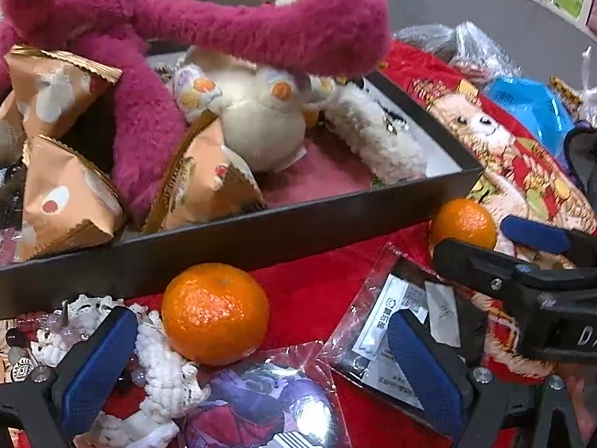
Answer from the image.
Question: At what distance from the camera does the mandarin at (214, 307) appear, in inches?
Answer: ~3.7 inches

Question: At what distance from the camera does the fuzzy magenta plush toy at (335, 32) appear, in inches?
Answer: ~3.7 inches

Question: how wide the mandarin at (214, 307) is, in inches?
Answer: ~1.4 inches

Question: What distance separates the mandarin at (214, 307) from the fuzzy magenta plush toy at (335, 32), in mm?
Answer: ~106 millimeters

